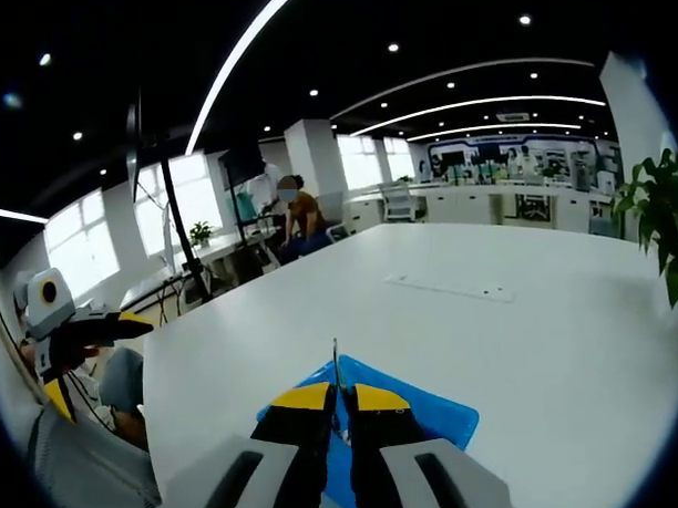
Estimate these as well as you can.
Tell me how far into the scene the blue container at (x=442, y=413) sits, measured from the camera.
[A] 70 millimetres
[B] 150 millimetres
B
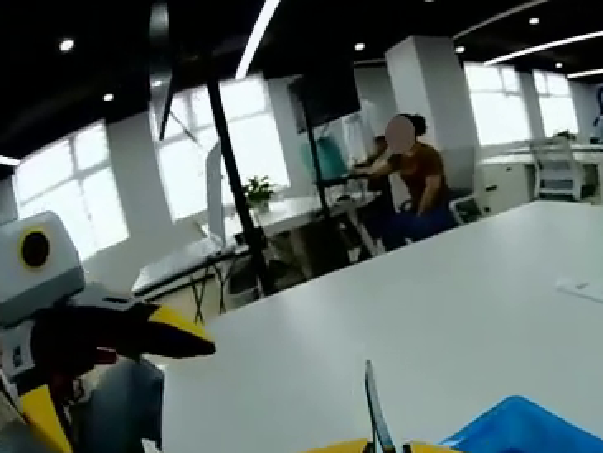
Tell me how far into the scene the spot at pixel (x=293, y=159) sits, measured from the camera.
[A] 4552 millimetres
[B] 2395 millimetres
A
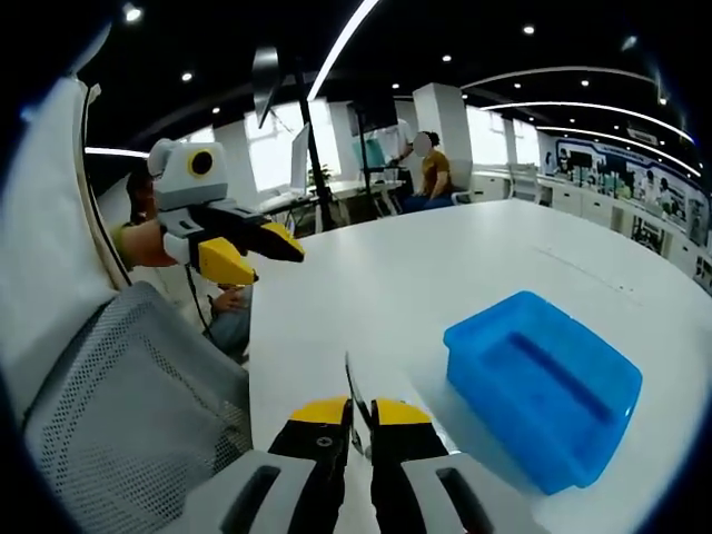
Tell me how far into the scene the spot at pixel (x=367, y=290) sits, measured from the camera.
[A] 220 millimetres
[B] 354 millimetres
B
